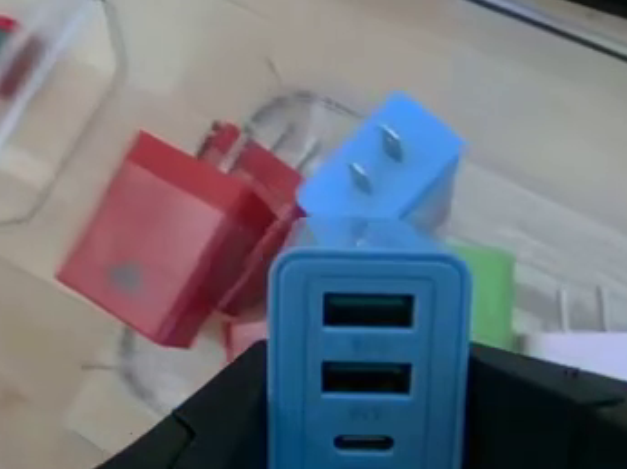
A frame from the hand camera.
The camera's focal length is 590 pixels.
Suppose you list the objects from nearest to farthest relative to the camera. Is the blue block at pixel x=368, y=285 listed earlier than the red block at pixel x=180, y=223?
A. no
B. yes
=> B. yes
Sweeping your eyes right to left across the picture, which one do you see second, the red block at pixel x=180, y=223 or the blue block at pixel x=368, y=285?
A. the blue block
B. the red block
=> B. the red block
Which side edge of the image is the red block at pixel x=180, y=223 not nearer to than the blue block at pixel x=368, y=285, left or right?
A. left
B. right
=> B. right
